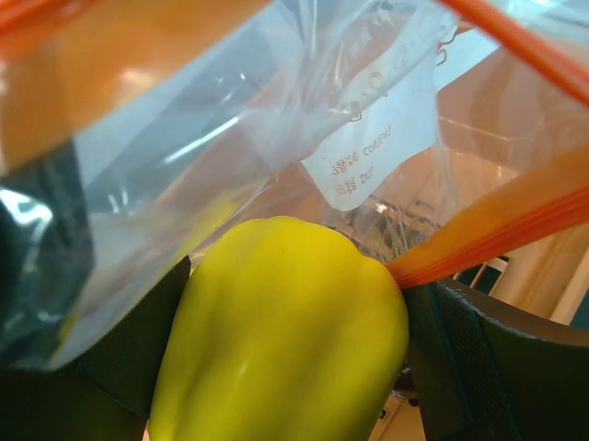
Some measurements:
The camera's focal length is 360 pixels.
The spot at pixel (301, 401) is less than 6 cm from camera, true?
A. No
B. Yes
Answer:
A
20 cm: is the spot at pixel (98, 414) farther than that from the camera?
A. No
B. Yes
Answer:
A
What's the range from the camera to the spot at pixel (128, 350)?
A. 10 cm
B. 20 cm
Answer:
A
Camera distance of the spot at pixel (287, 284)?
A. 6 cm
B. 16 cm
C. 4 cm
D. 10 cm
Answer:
D
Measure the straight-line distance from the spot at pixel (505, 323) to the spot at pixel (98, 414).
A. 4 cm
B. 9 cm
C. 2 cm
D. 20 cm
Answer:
B
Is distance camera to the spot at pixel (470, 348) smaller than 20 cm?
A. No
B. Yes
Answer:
B
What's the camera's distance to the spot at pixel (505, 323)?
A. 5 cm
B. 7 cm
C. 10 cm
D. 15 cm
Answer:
B
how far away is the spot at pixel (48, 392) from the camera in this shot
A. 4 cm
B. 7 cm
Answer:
B
